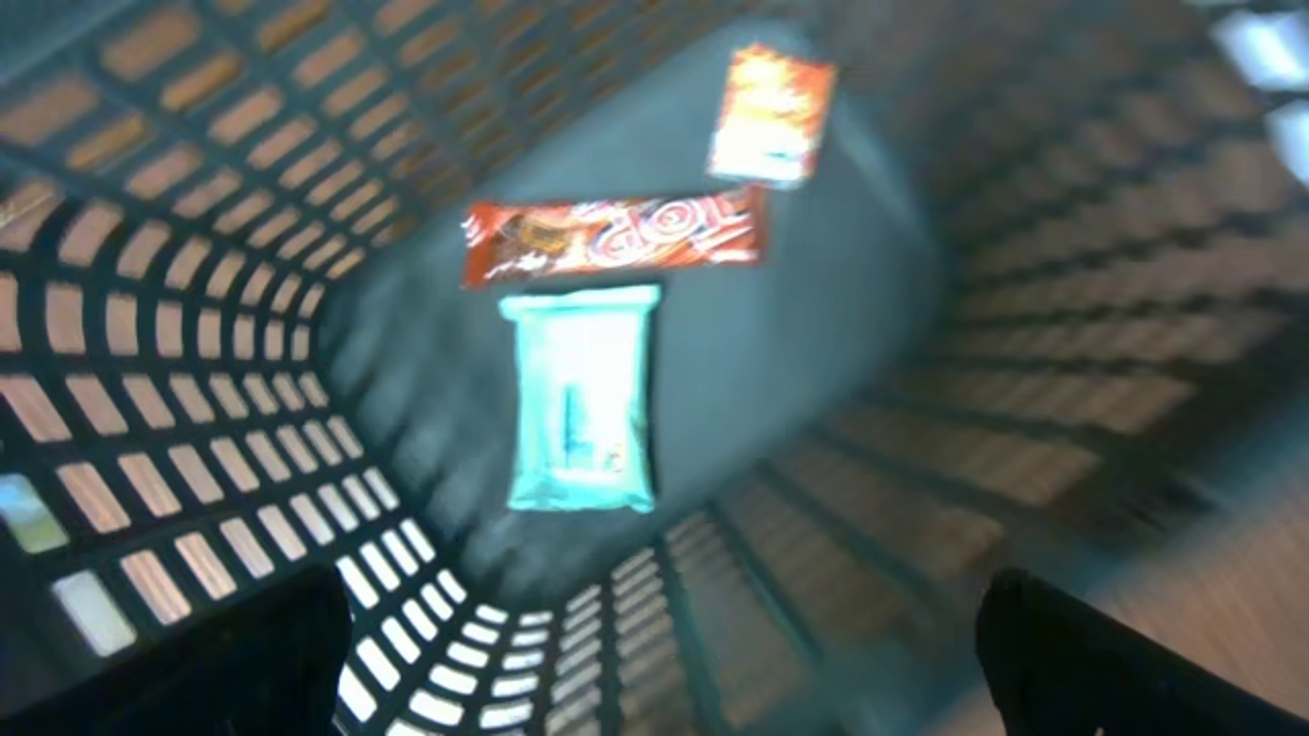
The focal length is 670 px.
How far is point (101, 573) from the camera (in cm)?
20.1
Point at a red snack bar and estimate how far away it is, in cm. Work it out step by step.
Pixel: (534, 242)
Opposite edges: (469, 245), (763, 228)
Apparent size = √((763 - 469)² + (245 - 228)²) = 294 px
True size ≈ 17.6 cm
Depth = focal length · true size / apparent size = 670 · 17.6 / 294 = 40.1 cm
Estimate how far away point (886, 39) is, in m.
0.353
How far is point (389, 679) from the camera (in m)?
0.277
